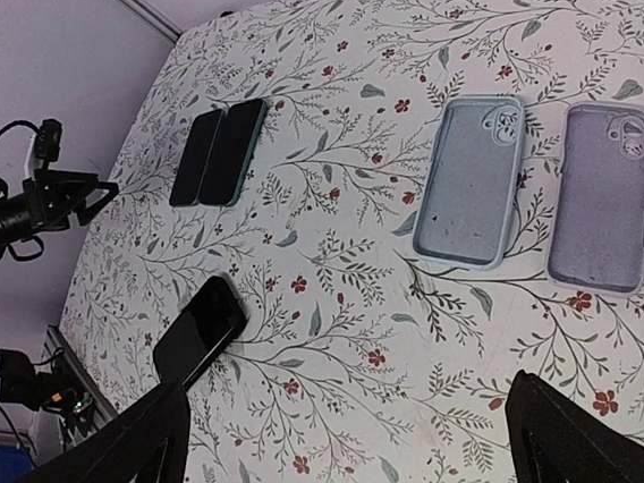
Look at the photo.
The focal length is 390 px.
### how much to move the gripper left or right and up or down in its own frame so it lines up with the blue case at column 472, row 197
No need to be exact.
right 10 centimeters, down 3 centimeters

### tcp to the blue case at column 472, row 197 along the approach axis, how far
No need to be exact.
~21 centimeters

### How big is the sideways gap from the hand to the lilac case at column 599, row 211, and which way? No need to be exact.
right 19 centimeters

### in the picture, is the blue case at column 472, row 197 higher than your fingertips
yes

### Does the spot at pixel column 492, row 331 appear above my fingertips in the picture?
yes

